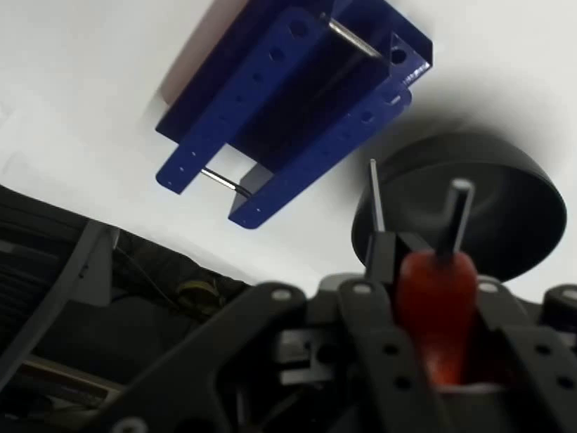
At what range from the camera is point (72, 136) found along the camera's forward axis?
1.693 ft

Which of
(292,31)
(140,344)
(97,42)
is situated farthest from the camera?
(140,344)

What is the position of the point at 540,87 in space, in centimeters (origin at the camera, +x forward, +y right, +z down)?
(39.1, 19.4, -10.0)

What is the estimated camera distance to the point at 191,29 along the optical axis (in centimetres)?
41.5

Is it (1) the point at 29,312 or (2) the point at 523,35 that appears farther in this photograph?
(1) the point at 29,312

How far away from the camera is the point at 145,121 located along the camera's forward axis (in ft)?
1.601

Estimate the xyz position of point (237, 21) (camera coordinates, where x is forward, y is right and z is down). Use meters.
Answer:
(0.396, -0.038, -0.146)

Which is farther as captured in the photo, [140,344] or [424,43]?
[140,344]

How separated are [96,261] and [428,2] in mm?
1324

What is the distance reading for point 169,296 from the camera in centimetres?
182.1

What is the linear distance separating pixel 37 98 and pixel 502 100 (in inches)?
16.01

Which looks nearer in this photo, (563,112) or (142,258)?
(563,112)

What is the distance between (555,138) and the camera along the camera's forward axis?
1.378 ft

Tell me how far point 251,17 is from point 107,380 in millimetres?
1463

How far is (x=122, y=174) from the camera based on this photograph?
1.756 feet

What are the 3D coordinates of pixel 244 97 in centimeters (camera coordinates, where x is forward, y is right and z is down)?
(37.4, -3.1, -8.5)

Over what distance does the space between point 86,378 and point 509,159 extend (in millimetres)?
1476

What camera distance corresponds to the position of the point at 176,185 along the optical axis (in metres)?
0.436

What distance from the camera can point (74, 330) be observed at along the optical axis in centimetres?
162.8

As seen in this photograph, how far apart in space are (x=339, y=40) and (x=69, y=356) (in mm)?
1510

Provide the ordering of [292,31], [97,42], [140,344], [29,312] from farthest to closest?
[140,344] → [29,312] → [97,42] → [292,31]

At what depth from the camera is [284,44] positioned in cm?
34.4

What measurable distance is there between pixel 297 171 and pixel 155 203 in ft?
0.721
